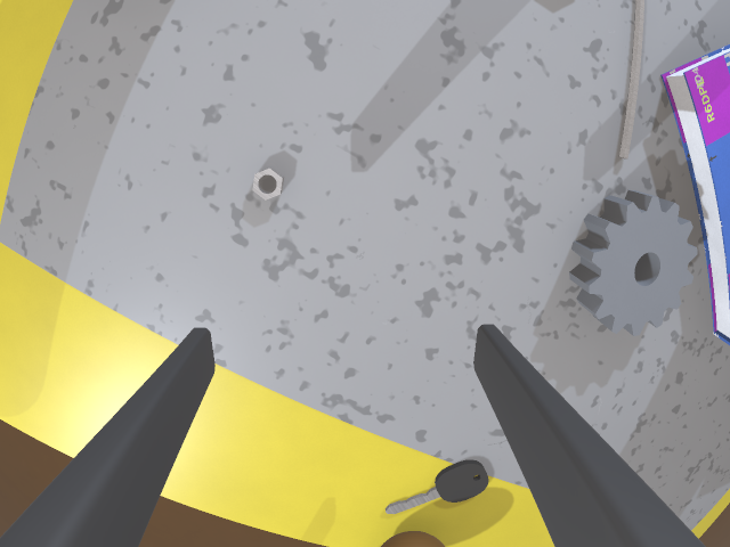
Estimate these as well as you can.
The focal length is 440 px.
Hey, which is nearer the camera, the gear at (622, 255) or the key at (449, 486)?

gear

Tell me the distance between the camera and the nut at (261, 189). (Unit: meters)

0.147

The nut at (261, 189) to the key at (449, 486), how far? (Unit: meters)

0.157

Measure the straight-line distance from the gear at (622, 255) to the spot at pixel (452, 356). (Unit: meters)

0.077

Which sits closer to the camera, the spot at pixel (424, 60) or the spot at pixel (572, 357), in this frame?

spot at pixel (424, 60)

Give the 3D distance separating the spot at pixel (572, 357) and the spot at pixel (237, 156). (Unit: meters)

0.157

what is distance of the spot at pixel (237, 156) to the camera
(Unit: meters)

0.146

